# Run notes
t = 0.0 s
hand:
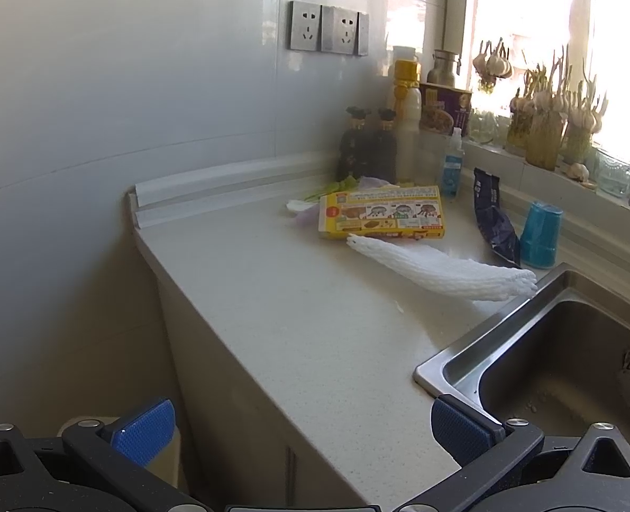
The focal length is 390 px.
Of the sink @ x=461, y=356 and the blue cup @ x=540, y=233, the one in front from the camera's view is the sink.
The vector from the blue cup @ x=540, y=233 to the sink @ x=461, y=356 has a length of 28.5cm.
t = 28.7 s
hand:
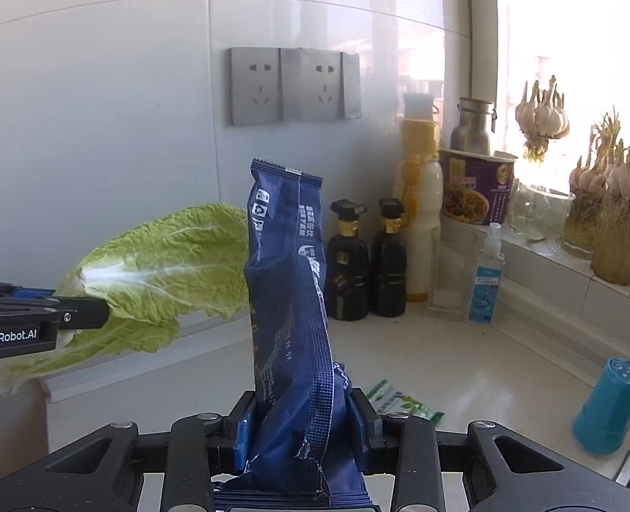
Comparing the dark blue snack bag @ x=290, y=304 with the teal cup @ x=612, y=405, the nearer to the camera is the dark blue snack bag.
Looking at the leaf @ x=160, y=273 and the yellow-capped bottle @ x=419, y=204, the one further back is the yellow-capped bottle.
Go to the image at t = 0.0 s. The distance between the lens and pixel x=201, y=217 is 58.9cm.
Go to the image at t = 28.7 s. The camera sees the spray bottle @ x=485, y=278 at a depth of 48.2cm.
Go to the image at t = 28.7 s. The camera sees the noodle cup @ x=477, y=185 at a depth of 53.7cm.
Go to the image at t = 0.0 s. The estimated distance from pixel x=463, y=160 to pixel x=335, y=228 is 38.5cm.
